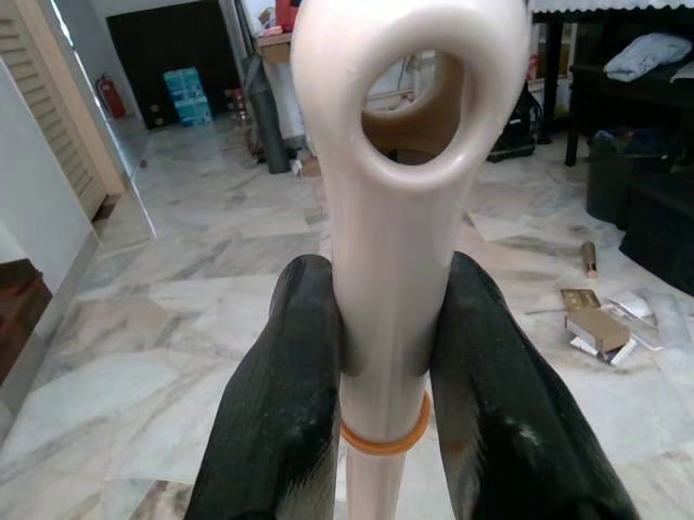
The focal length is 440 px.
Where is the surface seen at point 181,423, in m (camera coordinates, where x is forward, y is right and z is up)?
(1.092, -0.424, -0.407)

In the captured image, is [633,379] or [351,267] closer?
[351,267]

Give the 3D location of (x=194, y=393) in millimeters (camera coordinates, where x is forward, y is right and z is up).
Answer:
(1170, -420, -359)

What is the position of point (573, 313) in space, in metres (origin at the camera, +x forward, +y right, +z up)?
(1.120, 0.557, -0.139)

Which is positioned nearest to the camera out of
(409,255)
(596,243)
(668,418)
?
(409,255)

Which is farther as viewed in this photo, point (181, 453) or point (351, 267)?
point (181, 453)

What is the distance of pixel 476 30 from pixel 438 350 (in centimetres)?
5.8

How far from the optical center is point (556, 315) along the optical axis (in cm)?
121.5

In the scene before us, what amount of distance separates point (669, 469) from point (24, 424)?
4.959 ft

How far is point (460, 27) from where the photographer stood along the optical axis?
0.076m

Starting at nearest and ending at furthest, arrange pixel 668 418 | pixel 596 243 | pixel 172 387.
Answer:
pixel 668 418, pixel 172 387, pixel 596 243

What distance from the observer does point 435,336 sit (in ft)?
0.285

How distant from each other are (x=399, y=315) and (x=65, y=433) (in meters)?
1.352

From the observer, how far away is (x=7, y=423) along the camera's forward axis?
1159 millimetres

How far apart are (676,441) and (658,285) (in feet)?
1.732

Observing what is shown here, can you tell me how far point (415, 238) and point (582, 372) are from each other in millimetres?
1149

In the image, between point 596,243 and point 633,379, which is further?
point 596,243

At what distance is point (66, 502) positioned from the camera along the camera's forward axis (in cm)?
96.0

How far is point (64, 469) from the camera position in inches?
40.48

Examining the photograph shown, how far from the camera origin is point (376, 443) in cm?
10.9

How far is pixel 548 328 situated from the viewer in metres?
1.180

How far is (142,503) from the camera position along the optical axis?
0.931 metres

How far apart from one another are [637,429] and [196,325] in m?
1.206
